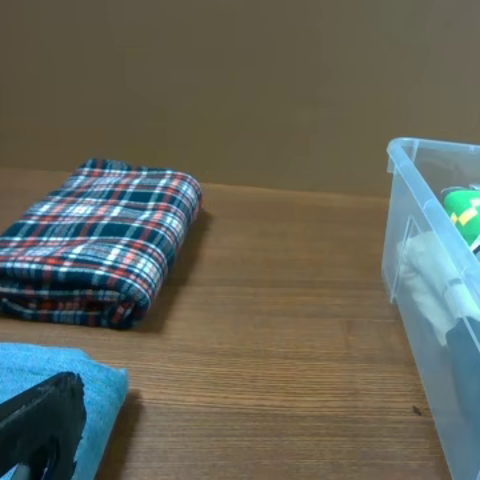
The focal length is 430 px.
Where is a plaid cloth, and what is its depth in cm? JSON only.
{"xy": [75, 266], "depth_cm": 32.1}
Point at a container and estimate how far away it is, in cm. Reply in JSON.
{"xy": [472, 344], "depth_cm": 22.4}
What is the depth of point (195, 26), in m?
0.507
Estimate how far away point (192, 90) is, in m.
0.545
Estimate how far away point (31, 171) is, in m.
0.583
